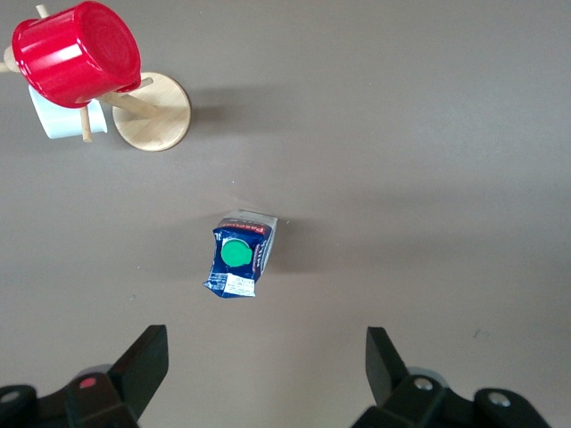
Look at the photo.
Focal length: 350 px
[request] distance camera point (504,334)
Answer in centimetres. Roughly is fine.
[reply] 62 cm
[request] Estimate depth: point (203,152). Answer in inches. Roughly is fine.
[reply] 23 in
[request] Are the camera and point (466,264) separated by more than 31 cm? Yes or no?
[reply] yes
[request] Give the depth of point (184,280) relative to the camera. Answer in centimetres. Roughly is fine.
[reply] 61 cm
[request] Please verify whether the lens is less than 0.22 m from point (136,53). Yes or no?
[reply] no
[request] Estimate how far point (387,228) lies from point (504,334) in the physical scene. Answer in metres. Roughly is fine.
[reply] 0.30 m
